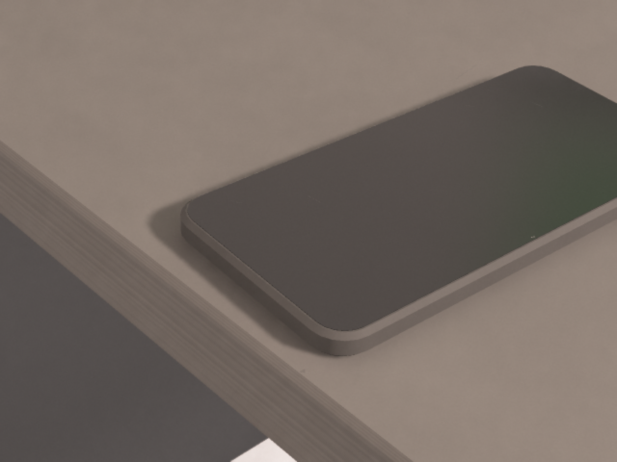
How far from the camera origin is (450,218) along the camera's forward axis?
35.9cm

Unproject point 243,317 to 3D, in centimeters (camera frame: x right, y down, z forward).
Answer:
(-1.7, 2.3, 33.2)

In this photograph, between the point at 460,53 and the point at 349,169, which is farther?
the point at 460,53

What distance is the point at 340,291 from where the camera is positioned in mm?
329

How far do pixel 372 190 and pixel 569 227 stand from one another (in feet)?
0.188

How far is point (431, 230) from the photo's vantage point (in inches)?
13.91

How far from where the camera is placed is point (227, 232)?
348mm

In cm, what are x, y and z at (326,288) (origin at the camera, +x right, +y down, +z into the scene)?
(0.5, 1.5, 33.0)

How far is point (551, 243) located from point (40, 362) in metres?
0.943

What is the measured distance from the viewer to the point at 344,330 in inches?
12.46

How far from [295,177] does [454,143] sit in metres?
0.054

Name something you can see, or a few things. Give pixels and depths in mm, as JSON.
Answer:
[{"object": "phone", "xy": [415, 208], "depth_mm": 362}]

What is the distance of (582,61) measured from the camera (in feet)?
1.500

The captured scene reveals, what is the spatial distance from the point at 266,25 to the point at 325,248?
0.150m

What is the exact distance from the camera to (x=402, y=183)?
1.220ft

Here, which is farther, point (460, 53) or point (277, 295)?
point (460, 53)

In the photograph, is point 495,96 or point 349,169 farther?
point 495,96

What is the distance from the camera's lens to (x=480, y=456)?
295 millimetres
